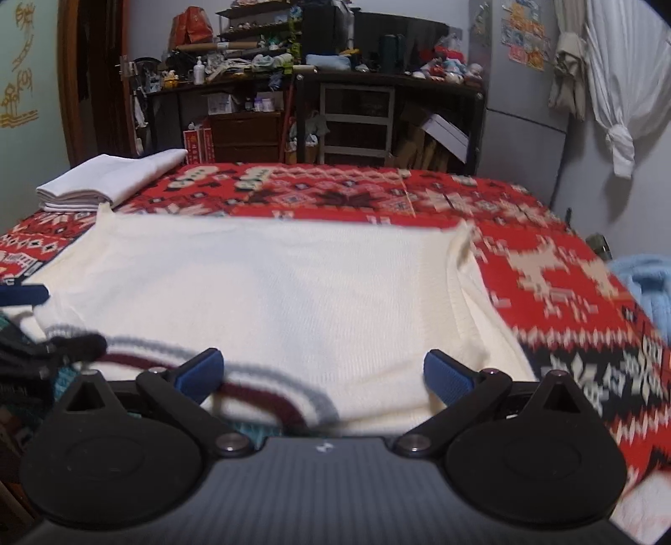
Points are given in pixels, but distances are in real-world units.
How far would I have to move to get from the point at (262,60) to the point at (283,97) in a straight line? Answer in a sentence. The segment joining the point at (262,60) and the point at (283,97) has a length of 0.28 m.
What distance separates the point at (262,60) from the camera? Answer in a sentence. Measured from the camera, the point at (262,60) is 1.48 m away.
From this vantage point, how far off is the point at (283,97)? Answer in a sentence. In this image, the depth of the point at (283,97) is roughly 1.60 m.
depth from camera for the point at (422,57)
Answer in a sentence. Along the camera's viewing axis, the point at (422,57) is 1.47 m out.
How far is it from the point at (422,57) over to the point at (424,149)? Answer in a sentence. The real-world distance between the point at (422,57) and the point at (424,149) is approximately 0.64 m.
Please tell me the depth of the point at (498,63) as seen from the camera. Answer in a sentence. From where the picture was taken, the point at (498,63) is about 1.07 m away.
